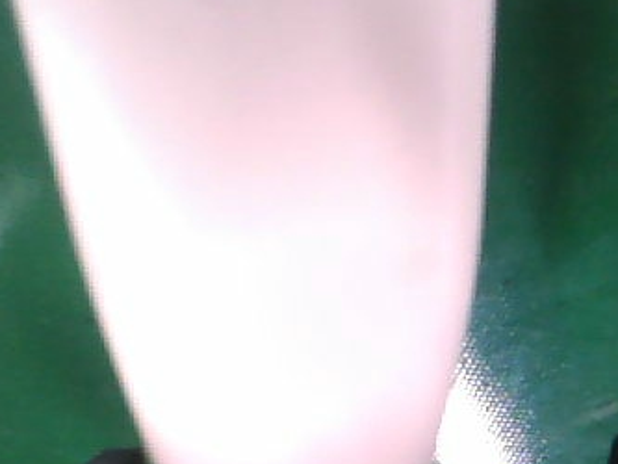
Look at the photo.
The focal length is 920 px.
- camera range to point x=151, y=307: 9.3 cm
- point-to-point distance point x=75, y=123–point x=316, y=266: 2.6 cm
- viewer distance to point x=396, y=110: 8.7 cm
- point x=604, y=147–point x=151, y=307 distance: 7.6 cm
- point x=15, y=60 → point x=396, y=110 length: 6.6 cm
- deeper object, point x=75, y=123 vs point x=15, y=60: point x=15, y=60
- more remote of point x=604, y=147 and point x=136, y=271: point x=604, y=147
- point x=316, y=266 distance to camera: 9.0 cm
